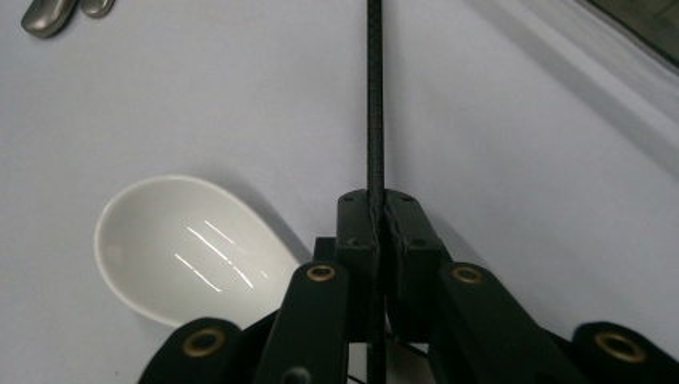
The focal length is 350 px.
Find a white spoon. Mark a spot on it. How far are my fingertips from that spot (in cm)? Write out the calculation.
Where the fingertips would meet: pixel (366, 218), depth ~ 11.2 cm
White spoon: pixel (194, 260), depth ~ 10.9 cm
Ahead = object depth - fingertip depth = 10.9 - 11.2 = -0.3 cm
Right of the fingertips ~ -5.4 cm
Down from the fingertips ~ 1.3 cm
Total distance = sqrt(ahead**2 + right**2 + down**2) = sqrt((-0.3)**2 + (-5.4)**2 + 1.3**2) = 5.6 cm
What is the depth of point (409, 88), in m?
0.13
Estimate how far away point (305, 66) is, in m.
0.14
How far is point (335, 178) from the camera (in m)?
0.12
